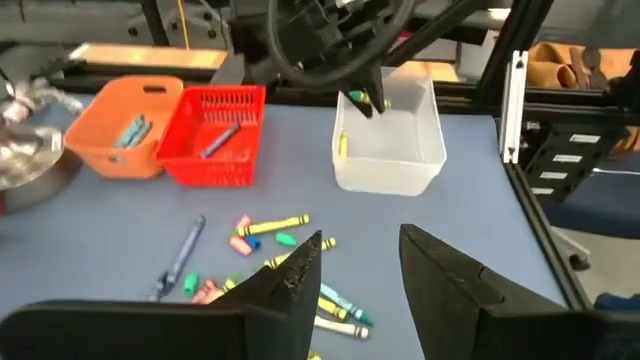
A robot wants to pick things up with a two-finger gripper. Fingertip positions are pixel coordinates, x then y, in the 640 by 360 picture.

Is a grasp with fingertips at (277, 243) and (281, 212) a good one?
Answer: Yes

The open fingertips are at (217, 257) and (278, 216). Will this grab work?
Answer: No

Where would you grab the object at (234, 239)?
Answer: [[227, 216], [273, 258]]

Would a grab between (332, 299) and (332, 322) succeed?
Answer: No

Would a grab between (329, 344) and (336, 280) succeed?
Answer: Yes

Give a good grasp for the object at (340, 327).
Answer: [[330, 356], [353, 281]]

